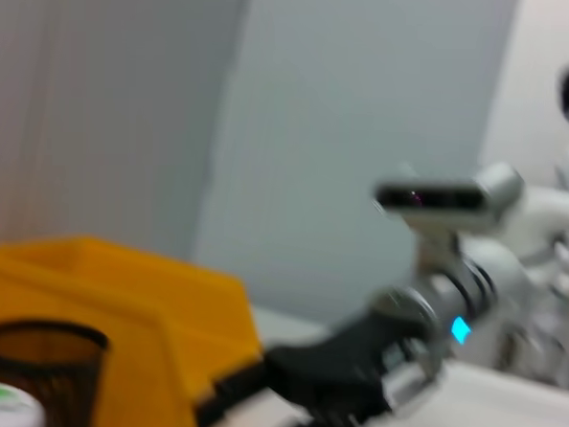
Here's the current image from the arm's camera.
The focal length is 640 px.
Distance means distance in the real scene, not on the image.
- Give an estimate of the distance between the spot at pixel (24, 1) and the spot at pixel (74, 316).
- 26.2 cm.
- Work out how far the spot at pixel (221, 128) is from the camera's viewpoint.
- 97.0 cm.
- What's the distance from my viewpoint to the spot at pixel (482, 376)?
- 82.3 cm.
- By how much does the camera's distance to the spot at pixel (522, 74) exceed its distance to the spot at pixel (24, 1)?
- 204.3 cm.
